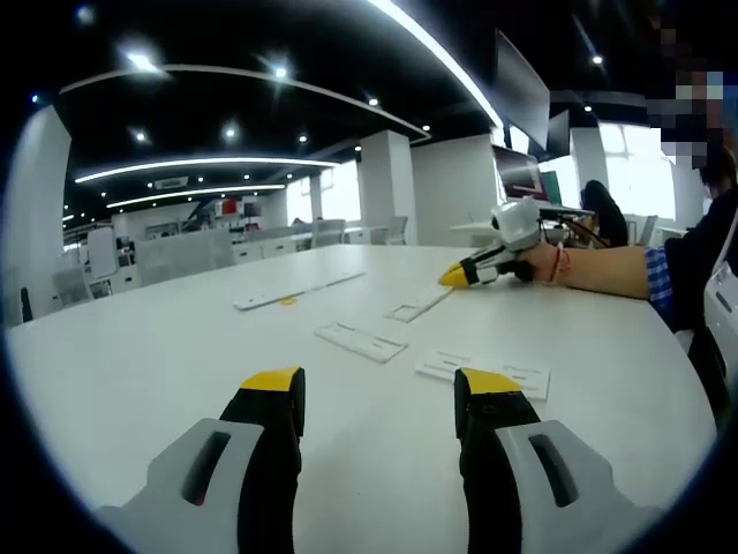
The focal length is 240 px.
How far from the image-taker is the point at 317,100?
298.5 cm

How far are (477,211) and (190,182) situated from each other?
6.416m

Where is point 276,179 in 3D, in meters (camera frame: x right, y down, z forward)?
(-2.594, -2.388, 5.638)

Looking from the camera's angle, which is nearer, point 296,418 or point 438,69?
point 296,418

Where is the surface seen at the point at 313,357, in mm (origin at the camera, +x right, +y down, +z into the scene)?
(-70, 94, 253)

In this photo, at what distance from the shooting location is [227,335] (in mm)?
314

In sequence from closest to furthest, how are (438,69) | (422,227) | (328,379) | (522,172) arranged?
(328,379) → (522,172) → (438,69) → (422,227)

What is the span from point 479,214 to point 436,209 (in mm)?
911

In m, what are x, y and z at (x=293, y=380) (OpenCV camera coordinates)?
(-0.037, 0.048, 0.096)

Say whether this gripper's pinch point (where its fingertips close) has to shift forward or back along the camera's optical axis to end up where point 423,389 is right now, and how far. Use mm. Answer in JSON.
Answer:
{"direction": "forward", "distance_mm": 60}

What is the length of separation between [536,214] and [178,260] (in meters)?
1.237

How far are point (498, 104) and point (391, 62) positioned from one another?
2547 mm

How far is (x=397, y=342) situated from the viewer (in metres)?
0.272

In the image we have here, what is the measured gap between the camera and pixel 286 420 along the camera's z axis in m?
0.070

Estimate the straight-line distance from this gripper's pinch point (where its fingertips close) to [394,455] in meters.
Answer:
0.064

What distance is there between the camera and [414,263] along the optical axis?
2.245ft

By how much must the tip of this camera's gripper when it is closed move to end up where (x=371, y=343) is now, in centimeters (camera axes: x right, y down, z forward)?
(-0.3, 3.2, 15.1)

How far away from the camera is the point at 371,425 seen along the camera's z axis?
5.89 inches

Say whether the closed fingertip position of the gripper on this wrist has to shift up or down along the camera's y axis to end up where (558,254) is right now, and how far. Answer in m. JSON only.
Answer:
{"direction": "up", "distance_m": 0.080}

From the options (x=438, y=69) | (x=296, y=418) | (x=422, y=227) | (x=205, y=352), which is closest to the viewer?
(x=296, y=418)

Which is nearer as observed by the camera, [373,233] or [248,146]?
[373,233]

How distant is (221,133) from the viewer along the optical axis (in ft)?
10.026

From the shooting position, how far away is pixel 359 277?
589mm

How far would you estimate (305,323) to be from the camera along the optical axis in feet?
1.146

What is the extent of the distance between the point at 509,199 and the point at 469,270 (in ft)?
2.149

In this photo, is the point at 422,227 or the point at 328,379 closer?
the point at 328,379

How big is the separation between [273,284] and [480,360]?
0.511 metres
